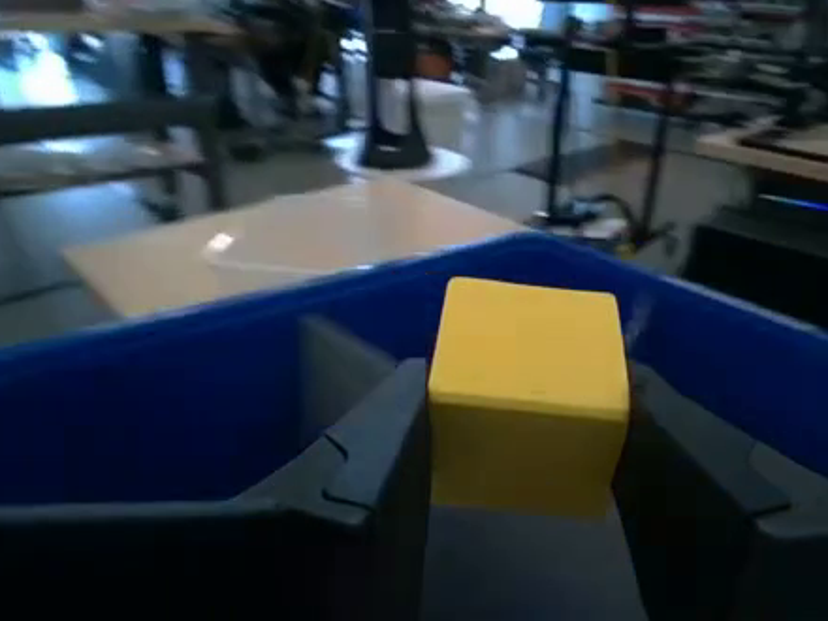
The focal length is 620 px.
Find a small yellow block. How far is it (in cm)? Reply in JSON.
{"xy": [527, 369], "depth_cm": 10.1}
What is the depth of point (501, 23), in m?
5.248
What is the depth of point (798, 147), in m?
1.935
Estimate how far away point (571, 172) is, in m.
3.396
